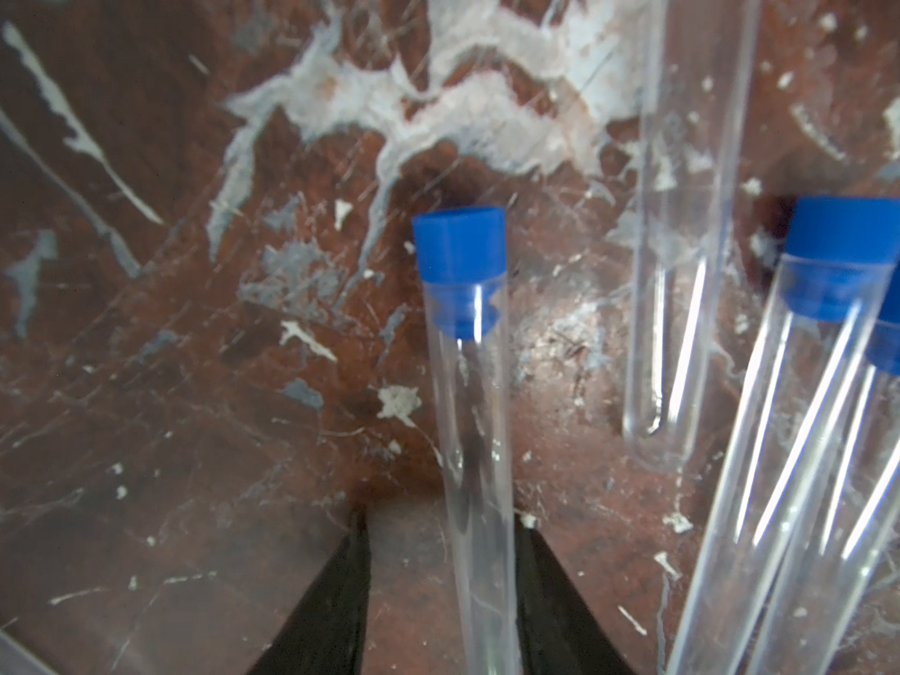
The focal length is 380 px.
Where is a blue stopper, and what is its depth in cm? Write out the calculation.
Position in the image: (846, 233)
Opposite edges: (848, 310), (853, 197)
Apparent span = sqrt((853 - 848)**2 + (310 - 197)**2) = 113 px
True span ~ 1.9 cm
Depth = focal length * true span / apparent span = 380 * 1.9 / 113 = 6.4 cm
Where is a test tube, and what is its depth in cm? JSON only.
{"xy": [463, 369], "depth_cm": 7.9}
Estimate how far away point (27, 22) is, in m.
0.058
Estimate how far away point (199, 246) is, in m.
0.070
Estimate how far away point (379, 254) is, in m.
0.073
